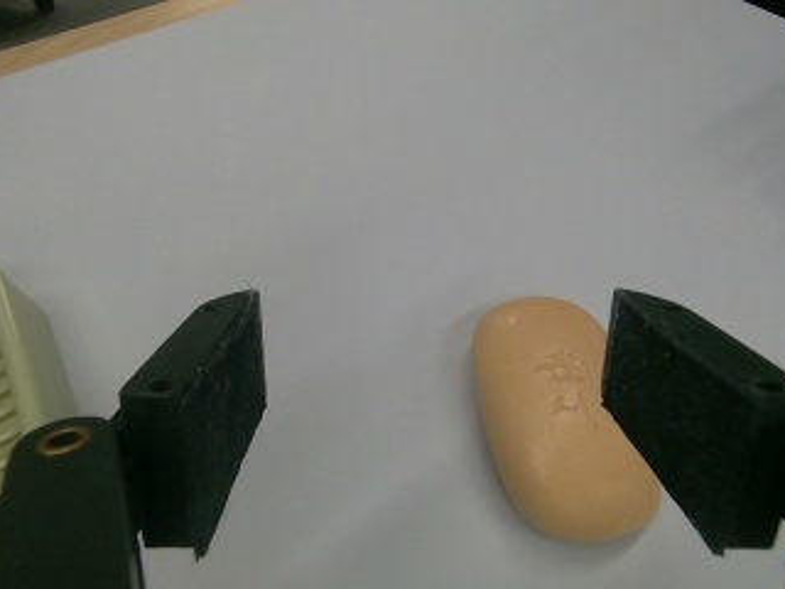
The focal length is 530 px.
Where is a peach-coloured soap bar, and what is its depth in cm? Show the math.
Position in the image: (582, 484)
Endpoints: (515, 299), (600, 540)
Size in pixels = sqrt((600 - 515)^2 + (540 - 299)^2) = 256 px
Physical size: about 8.9 cm
Distance from the camera = focal length * physical size / size in pixels = 530 * 8.9 / 256 = 18.4 cm
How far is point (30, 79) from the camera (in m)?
0.330
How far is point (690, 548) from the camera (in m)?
0.178
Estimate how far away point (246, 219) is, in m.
0.264
